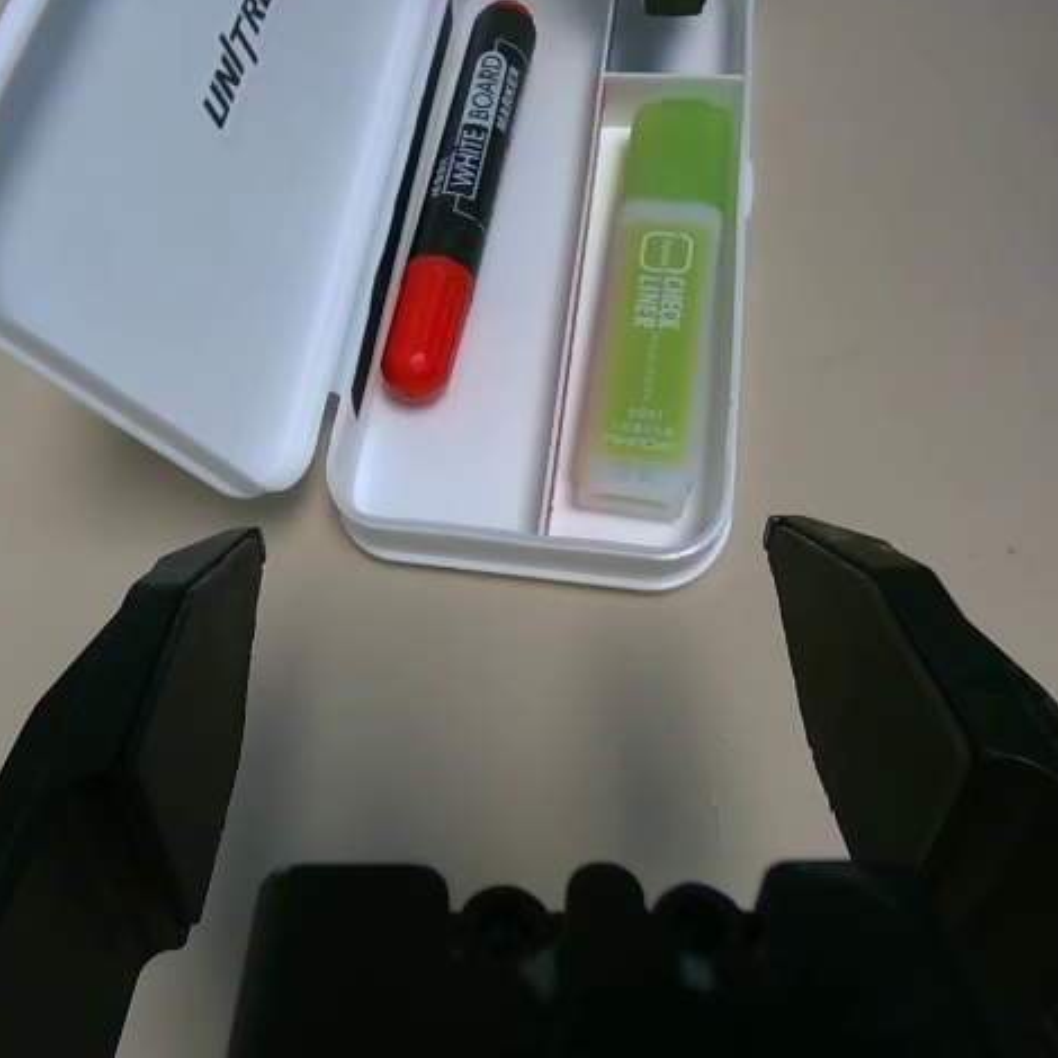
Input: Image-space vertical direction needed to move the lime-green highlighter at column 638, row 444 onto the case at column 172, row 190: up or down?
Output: up
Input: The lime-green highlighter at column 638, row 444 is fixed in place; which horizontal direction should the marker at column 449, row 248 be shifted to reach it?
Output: right
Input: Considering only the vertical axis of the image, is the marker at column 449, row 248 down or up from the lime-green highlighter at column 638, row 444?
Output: up
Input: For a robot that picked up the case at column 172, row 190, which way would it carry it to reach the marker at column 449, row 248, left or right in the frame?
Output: right
